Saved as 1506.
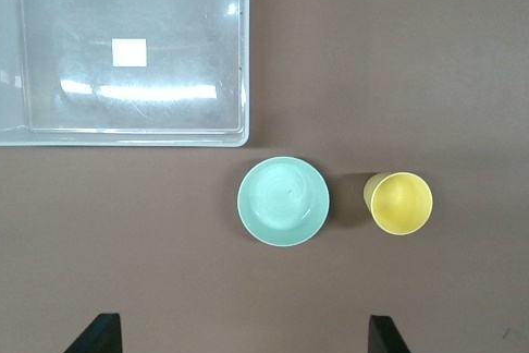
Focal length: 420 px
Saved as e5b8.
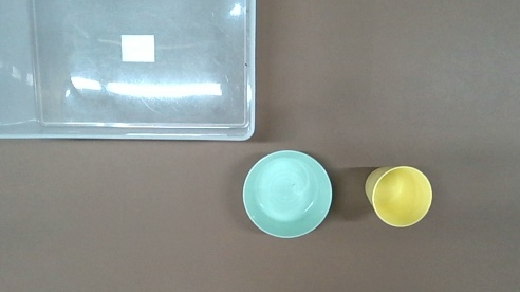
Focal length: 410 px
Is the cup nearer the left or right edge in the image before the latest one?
right

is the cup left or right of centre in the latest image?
right

